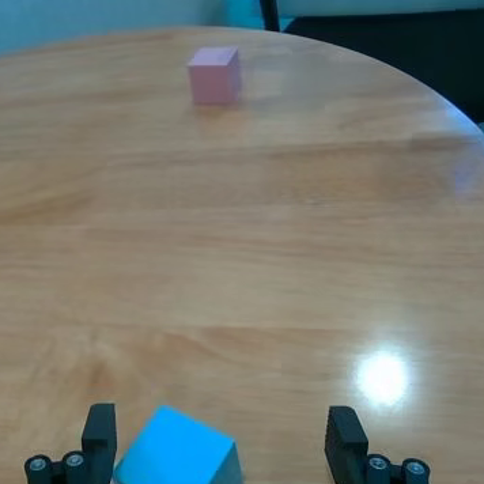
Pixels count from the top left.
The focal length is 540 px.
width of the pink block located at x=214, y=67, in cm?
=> 3.8 cm
